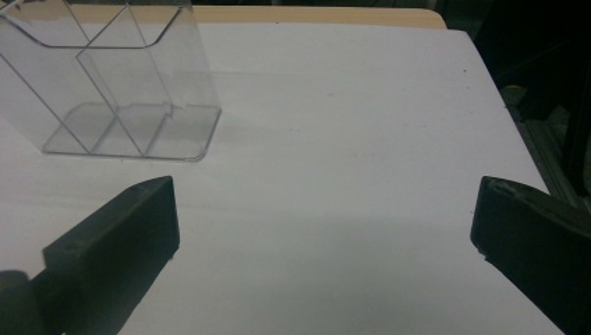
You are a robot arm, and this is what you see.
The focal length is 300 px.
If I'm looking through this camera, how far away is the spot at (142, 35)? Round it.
21 cm

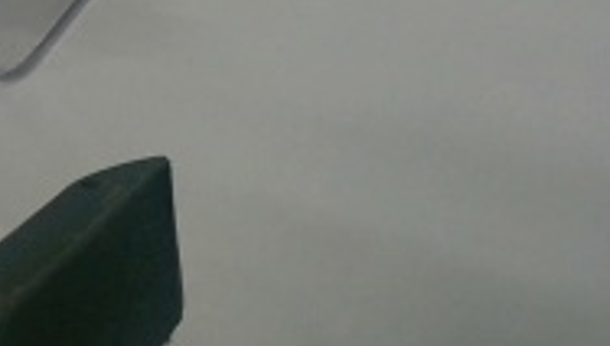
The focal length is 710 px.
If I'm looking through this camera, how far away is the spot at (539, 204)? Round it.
15 cm

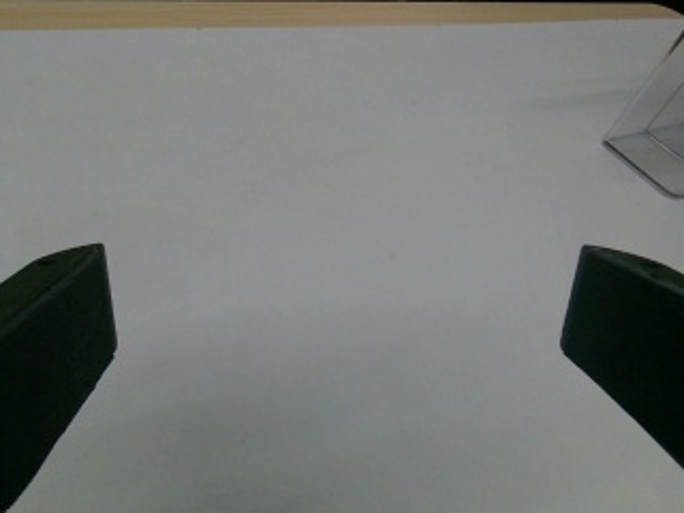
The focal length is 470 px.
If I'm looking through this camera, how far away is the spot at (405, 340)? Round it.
19 cm

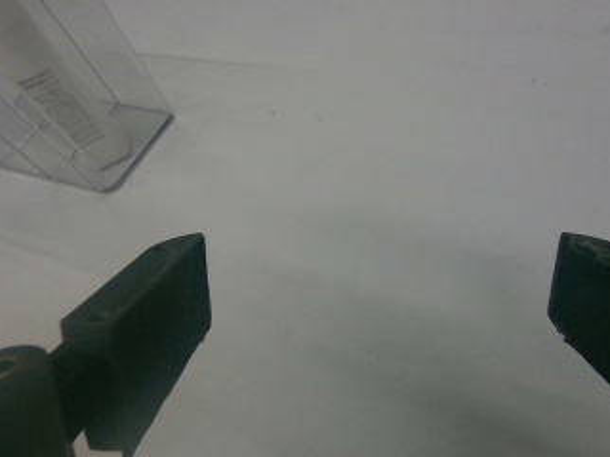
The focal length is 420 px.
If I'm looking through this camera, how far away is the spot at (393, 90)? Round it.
20 cm

